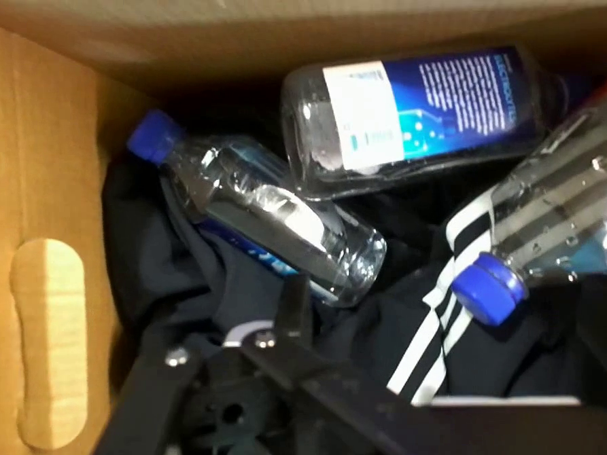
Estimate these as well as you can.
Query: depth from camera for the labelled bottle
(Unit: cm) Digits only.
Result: 24.3
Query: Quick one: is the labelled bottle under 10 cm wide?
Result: yes
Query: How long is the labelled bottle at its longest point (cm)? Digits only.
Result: 13.6
